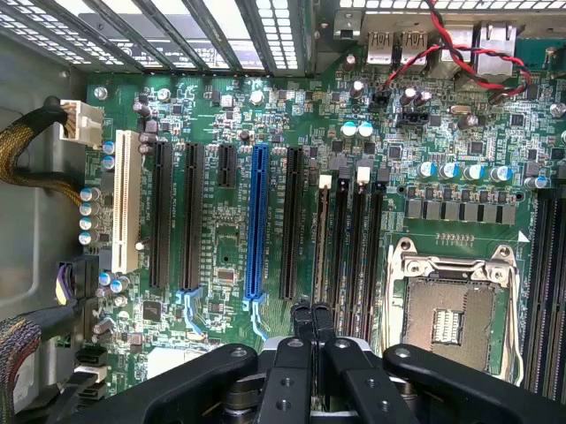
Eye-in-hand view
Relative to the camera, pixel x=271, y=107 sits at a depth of 8.2 in.
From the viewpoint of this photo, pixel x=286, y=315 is 8.5 in away.
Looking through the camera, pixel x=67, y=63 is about 8.0 in away.
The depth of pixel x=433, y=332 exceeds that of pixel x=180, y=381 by 4.7 in.
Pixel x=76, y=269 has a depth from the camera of 8.0 in.
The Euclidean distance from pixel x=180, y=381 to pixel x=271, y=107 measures 6.5 in.
